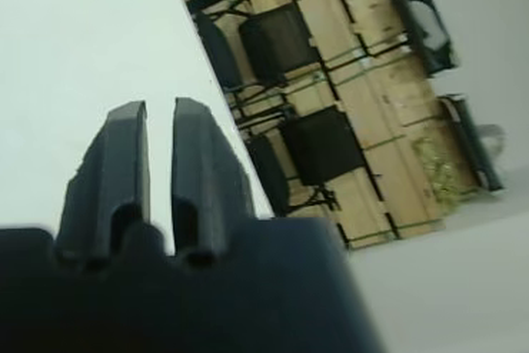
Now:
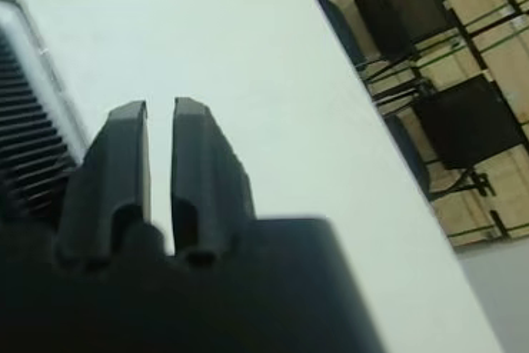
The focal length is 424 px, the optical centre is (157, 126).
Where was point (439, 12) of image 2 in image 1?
[305, 47]
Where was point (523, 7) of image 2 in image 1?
[371, 51]
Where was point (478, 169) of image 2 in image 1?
[328, 186]
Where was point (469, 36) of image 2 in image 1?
[328, 71]
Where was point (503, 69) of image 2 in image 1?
[352, 102]
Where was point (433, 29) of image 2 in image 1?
[300, 61]
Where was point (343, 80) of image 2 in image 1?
[209, 96]
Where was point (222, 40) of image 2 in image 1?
[81, 45]
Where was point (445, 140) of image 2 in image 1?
[303, 160]
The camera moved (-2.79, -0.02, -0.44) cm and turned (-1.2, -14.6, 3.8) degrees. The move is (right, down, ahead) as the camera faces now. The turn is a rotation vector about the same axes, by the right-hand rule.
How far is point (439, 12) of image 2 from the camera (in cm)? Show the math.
Match in image 1: (305, 47)
Lens distortion: small
Corrected for the turn = (305, 47) rotated by (1.2, 14.6, -3.8) degrees = (435, 11)
Parallax in x = 435 - 439 = -4 px, too small to triangulate
Depth ≈ 231.6 cm
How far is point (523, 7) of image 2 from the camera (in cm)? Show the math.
Match in image 1: (371, 51)
Lens distortion: small
Corrected for the turn = (371, 51) rotated by (1.2, 14.6, -3.8) degrees = (525, 6)
Parallax in x = 525 - 523 = 2 px, too small to triangulate
Depth ≈ 239.2 cm
